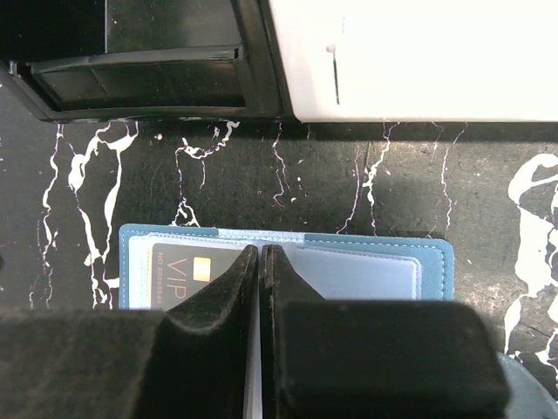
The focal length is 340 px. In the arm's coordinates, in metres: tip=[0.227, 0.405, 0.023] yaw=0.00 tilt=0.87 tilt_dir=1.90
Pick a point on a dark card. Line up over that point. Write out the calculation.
Dark card: at (183, 270)
Where the gripper would land: (268, 248)
Gap right in the image: about -0.038 m
Gap up in the image: about -0.011 m
Image right, in the arm's axes = (cos(yaw), sin(yaw)) = (cos(0.00), sin(0.00)) = (1.000, 0.000)
Image up, in the arm's axes = (-sin(yaw), cos(yaw)) = (0.000, 1.000)
Move = gap right * image right + gap up * image up = -0.038 * (1.000, 0.000) + (-0.011) * (0.000, 1.000) = (-0.038, -0.011) m
Target = tip + move = (0.227, 0.405) + (-0.038, -0.011) = (0.189, 0.394) m
Distance to move = sqrt((-0.038)^2 + (-0.011)^2) = 0.040 m
Lined up before moving (within 0.02 m)? 0.040 >= 0.02, so no
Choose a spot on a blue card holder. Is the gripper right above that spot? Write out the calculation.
Blue card holder: at (343, 266)
Where the gripper would land: (268, 248)
Gap right in the image: about 0.036 m
Gap up in the image: about -0.004 m
Image right, in the arm's axes = (cos(yaw), sin(yaw)) = (cos(0.00), sin(0.00)) = (1.000, 0.000)
Image up, in the arm's axes = (-sin(yaw), cos(yaw)) = (0.000, 1.000)
Move = gap right * image right + gap up * image up = 0.036 * (1.000, 0.000) + (-0.004) * (0.000, 1.000) = (0.036, -0.004) m
Target = tip + move = (0.227, 0.405) + (0.036, -0.004) = (0.263, 0.401) m
Distance to move = sqrt(0.036^2 + (-0.004)^2) = 0.036 m
Lined up (within 0.02 m)? 0.036 >= 0.02, so no
